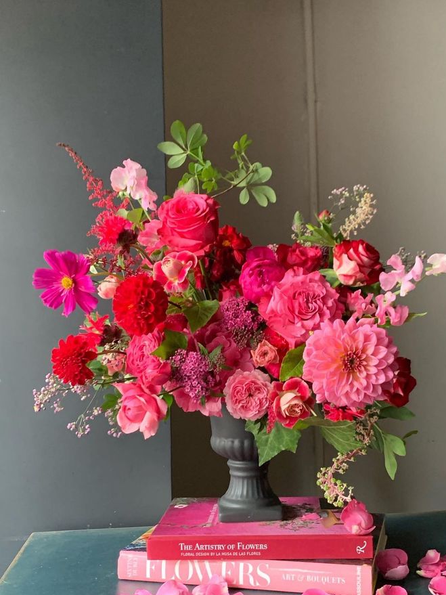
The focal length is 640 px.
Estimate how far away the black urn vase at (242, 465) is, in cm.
101.2
